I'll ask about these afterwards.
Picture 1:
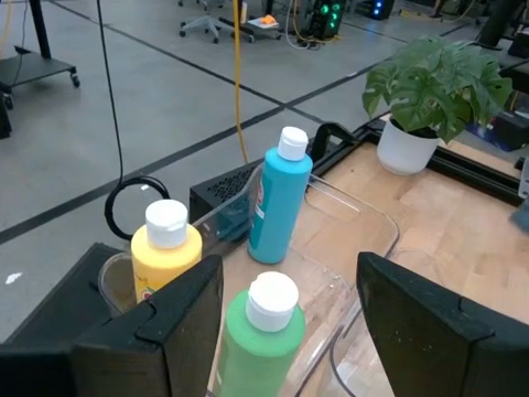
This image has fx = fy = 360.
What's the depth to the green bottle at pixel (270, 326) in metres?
0.20 metres
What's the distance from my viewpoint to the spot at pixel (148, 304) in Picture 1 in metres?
0.07 metres
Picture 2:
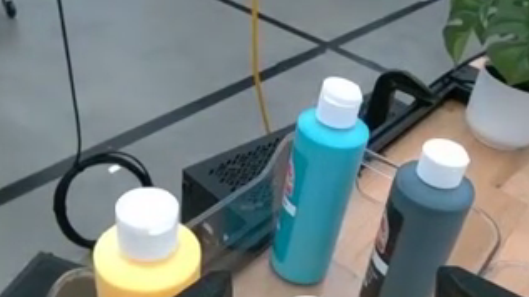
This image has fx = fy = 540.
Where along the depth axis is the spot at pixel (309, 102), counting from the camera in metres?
2.48 metres
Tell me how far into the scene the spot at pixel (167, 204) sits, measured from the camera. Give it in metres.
0.24 metres
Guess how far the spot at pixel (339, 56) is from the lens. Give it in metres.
2.92 metres
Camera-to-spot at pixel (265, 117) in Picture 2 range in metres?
2.28 metres
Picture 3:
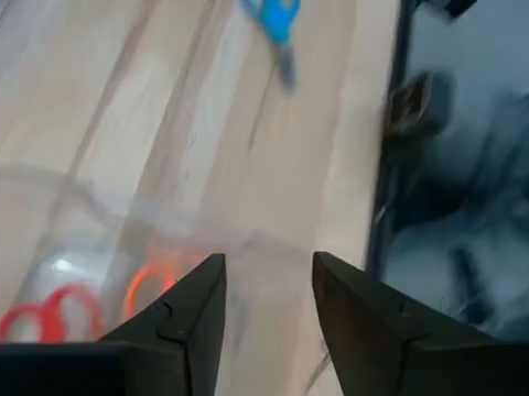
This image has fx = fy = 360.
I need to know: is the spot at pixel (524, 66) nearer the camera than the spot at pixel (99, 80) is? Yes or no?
no
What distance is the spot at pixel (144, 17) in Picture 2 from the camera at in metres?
3.00 metres
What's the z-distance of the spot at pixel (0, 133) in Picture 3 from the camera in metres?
0.22 metres
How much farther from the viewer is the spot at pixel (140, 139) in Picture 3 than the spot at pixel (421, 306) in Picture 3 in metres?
0.18 metres
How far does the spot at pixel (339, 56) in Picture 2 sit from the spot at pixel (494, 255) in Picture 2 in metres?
2.51 metres
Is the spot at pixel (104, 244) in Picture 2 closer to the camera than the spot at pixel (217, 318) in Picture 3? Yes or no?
no
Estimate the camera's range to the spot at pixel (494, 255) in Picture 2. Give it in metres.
0.48 metres
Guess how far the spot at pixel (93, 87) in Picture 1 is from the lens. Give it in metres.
2.72 metres
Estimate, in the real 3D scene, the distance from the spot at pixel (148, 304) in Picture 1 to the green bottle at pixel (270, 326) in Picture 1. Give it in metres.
0.14 metres
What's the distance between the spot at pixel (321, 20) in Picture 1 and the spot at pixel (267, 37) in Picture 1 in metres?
0.77 metres
